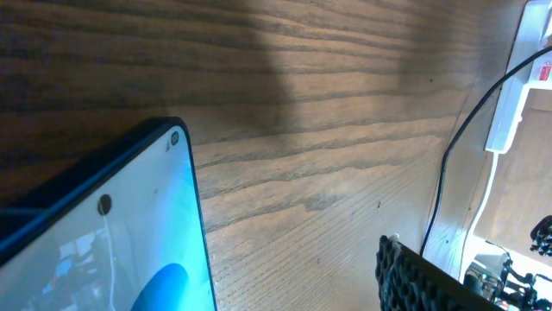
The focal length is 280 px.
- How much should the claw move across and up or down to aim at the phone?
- For the TCP to aim directly at the phone, the required in-plane correction is 0.041 m to the left and 0.024 m up.
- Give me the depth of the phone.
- The estimated depth of the phone from the camera is 0.067 m.
